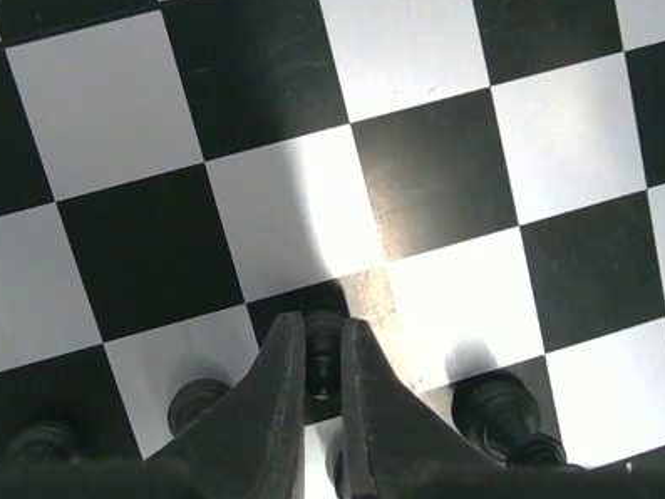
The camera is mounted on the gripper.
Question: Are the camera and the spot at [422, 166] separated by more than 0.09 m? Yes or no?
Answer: yes

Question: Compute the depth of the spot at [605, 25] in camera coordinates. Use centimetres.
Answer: 15.6 cm

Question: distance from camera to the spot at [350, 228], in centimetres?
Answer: 15.7 cm

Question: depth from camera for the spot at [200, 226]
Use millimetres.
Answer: 153 mm

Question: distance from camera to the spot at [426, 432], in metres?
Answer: 0.086 m

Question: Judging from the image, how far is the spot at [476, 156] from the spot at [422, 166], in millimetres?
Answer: 12 mm

